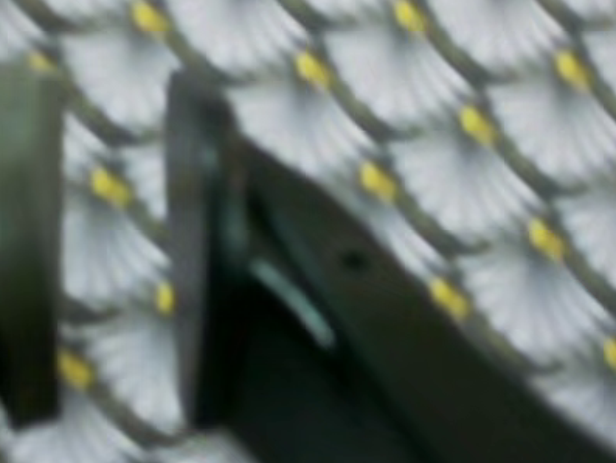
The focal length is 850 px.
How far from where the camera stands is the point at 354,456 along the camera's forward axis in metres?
0.077

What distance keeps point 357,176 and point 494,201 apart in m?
0.031

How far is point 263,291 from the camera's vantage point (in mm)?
88

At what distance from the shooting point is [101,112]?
0.184m

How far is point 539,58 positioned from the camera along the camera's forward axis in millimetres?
211

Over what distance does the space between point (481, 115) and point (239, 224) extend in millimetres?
125

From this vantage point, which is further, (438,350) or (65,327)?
(65,327)

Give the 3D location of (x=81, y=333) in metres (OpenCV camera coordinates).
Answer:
(-0.049, 0.022, 0.179)

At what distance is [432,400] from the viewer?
0.070 metres

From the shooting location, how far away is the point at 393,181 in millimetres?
199

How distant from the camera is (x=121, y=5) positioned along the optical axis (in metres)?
0.187

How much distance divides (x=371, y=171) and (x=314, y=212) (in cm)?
10.7

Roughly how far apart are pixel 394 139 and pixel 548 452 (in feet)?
0.455

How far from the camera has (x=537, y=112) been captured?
0.209m

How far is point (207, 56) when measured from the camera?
0.627 feet

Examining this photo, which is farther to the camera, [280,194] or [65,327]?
[65,327]

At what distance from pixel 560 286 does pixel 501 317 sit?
0.015 m

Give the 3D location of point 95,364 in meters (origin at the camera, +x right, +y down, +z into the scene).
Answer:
(-0.046, 0.029, 0.180)

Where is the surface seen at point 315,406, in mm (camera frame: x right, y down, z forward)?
(0, 16, 82)

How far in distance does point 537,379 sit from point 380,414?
0.138 m
